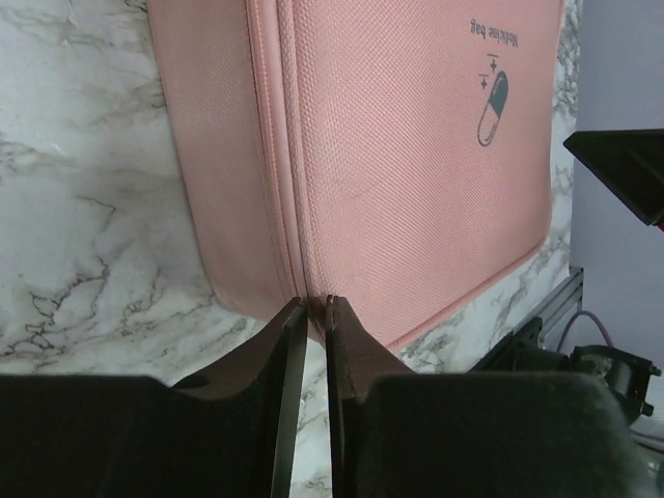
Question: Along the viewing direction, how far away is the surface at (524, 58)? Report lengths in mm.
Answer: 225mm

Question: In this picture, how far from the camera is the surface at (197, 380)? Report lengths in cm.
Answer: 7cm

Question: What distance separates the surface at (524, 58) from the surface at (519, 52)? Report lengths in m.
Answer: 0.01m

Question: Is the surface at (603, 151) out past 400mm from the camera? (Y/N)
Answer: N

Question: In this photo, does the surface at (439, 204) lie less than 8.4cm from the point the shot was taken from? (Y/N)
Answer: N

